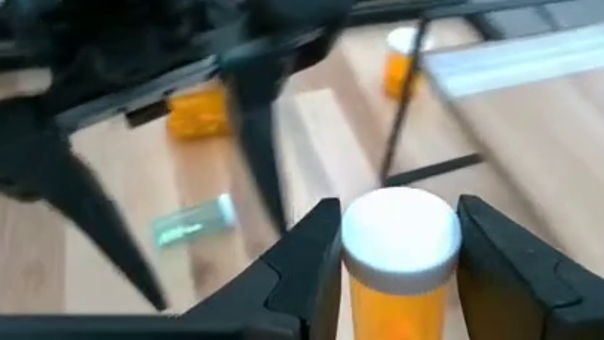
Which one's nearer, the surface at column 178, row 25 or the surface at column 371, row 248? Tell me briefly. Looks like the surface at column 371, row 248.
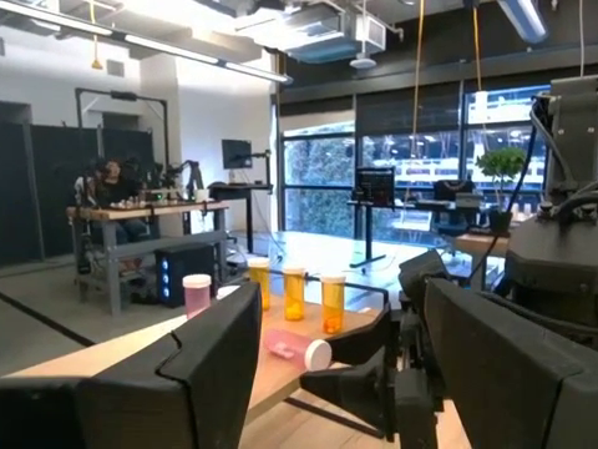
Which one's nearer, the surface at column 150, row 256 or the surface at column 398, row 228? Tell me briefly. Looks like the surface at column 150, row 256.
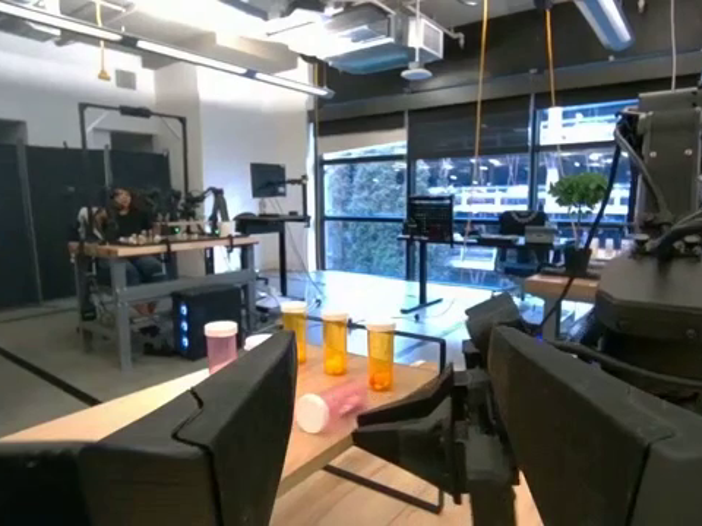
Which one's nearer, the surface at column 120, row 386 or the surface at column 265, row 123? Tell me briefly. Looks like the surface at column 120, row 386.
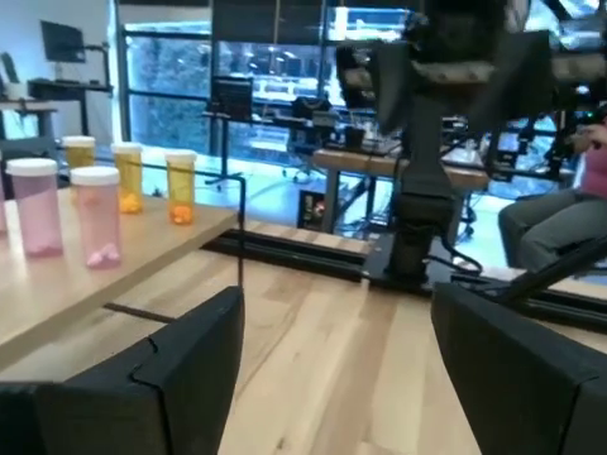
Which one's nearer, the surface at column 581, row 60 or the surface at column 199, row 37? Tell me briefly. Looks like the surface at column 581, row 60.
